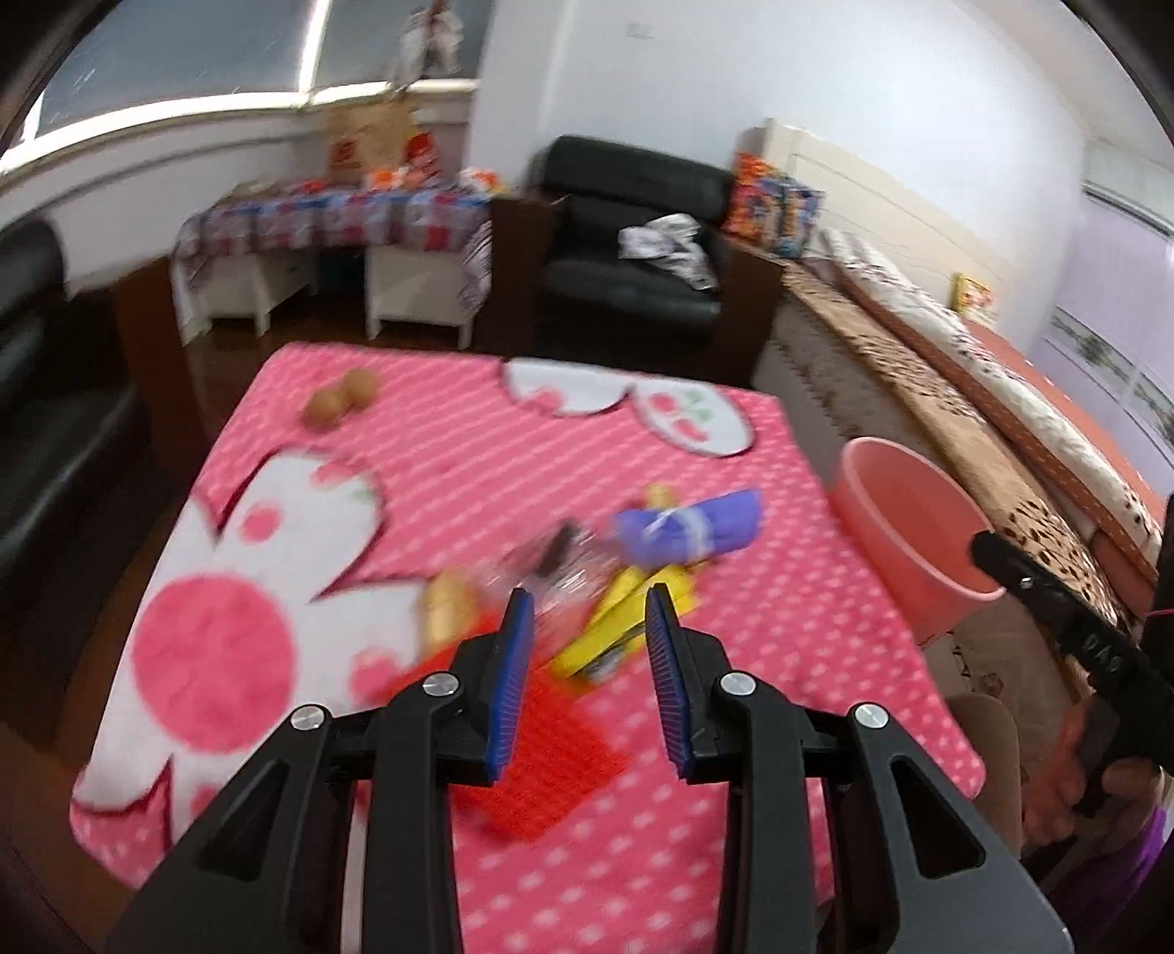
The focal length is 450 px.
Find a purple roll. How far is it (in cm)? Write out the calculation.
Pixel: (689, 526)
Edges: (684, 505), (694, 562)
Span in the image = sqrt((694 - 684)^2 + (562 - 505)^2) = 58 px
True span ≈ 3.5 cm
Distance from the camera = focal length * true span / span in the image = 450 * 3.5 / 58 = 27.2 cm
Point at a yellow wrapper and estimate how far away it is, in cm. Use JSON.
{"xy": [624, 623], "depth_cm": 21.4}
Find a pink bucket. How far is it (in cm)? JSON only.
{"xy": [910, 528], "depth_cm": 44.0}
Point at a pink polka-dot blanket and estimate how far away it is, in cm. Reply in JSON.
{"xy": [844, 649], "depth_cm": 25.1}
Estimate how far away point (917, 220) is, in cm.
143.8
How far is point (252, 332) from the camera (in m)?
1.361
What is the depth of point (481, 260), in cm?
118.7
